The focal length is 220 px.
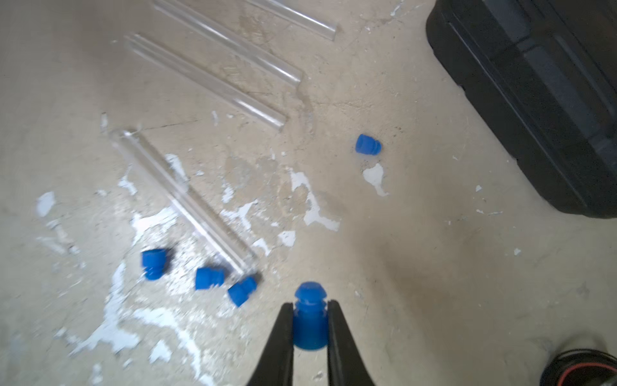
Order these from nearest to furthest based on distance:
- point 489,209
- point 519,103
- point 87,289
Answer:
point 87,289 < point 519,103 < point 489,209

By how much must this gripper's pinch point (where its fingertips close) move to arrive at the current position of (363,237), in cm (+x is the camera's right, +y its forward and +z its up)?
(5.2, 10.5, 1.1)

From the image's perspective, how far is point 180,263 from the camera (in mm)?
178

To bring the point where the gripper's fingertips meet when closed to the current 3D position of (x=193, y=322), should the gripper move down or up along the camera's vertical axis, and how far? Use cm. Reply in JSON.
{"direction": "down", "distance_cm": 4.7}

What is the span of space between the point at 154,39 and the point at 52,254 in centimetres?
18.4

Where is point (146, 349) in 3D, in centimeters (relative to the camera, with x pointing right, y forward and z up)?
(-12.6, 16.9, -11.5)

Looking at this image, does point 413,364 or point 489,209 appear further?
point 489,209

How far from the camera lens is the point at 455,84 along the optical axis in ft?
0.753

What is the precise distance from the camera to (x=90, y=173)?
17.6cm

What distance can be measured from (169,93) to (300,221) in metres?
0.156

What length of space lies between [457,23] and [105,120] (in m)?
0.313

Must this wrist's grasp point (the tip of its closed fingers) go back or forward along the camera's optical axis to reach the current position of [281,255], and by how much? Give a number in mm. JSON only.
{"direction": "forward", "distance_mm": 94}

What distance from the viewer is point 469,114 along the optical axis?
0.228 metres

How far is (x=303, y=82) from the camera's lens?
0.207 metres

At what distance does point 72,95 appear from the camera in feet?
0.590

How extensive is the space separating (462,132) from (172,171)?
0.283 meters

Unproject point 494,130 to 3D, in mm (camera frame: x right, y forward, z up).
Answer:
(195, 224, 59)

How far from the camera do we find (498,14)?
16.8cm

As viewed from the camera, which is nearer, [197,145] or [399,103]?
[197,145]

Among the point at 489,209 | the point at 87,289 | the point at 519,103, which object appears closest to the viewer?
the point at 87,289

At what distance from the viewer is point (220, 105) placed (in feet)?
0.639

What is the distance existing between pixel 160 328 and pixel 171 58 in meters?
0.214

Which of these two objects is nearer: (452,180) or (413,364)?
(413,364)

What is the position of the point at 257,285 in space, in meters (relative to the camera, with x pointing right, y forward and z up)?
(-0.042, 0.184, -0.074)

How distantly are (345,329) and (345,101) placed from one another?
0.187 m

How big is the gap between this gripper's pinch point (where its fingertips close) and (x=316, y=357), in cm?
12.0

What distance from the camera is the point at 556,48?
165mm
